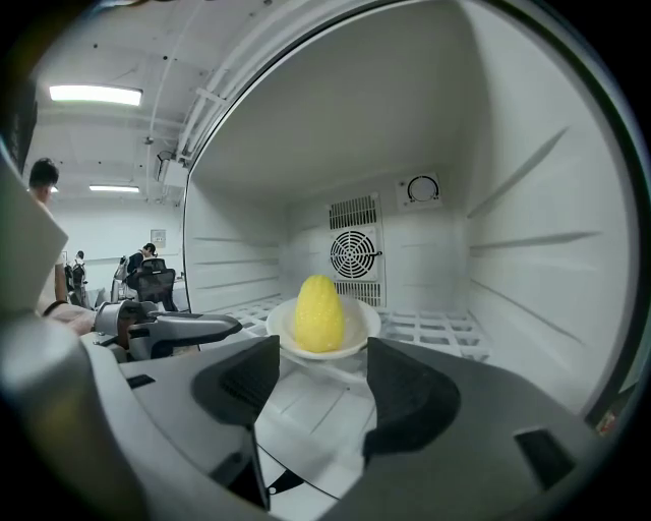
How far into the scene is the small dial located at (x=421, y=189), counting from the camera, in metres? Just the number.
0.193
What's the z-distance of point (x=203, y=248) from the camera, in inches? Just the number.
8.5
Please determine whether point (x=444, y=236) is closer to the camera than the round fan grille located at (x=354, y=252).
Yes
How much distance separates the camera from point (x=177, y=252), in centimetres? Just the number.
186.9
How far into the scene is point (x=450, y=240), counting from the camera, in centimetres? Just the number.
17.7
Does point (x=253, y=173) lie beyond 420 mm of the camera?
No
